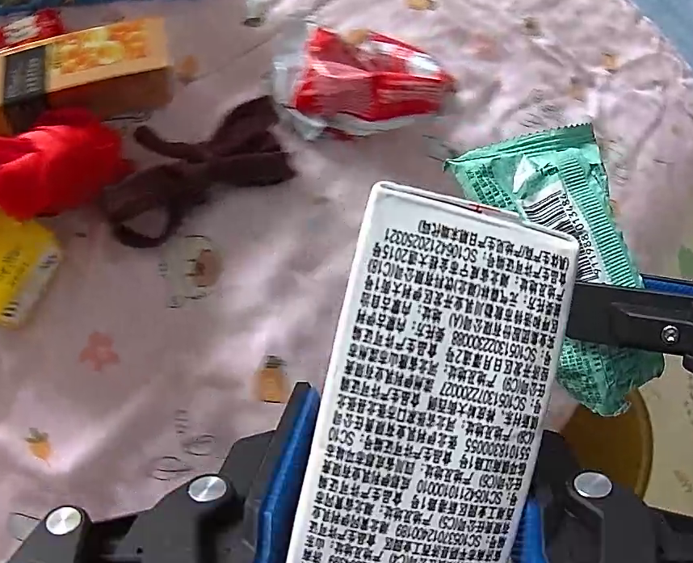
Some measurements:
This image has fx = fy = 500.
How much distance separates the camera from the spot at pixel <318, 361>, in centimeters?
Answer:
24.7 centimeters
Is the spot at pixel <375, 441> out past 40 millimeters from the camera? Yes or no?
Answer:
yes
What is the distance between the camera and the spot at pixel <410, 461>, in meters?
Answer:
0.074 meters
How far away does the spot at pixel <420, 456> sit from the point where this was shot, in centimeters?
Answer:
7.4 centimeters
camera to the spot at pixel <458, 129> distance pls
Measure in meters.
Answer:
0.306 meters
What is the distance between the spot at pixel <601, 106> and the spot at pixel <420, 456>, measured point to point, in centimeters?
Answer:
38.2 centimeters
